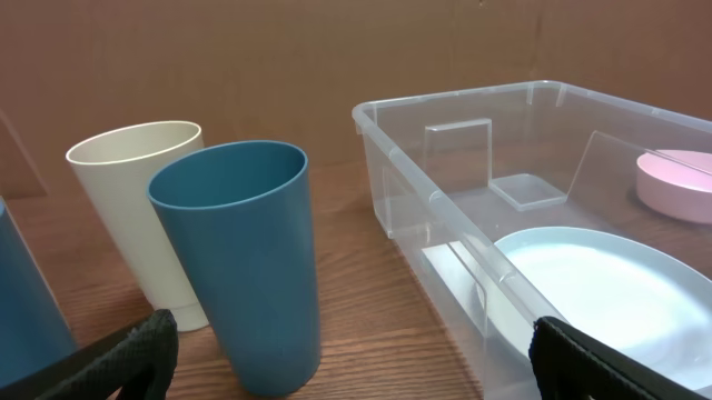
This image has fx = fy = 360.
**Question:** What about the dark cup seen at <218, 231>, within 230 mm of the jaw tips? Yes or no?
**Answer:** yes

**Question:** lateral offset of the container seen at <503, 161> from the gripper fingers? Reply in plain English.
**Answer:** Laterally, the container seen at <503, 161> lies away from the gripper tips by 197 mm right.

**Question:** How far does the arm still need to advance before the fingertips are even with the container seen at <503, 161>? Reply in plain English.
**Answer:** Counting only the direction the gripper points, the container seen at <503, 161> is ahead of the jaw tips by 393 mm.

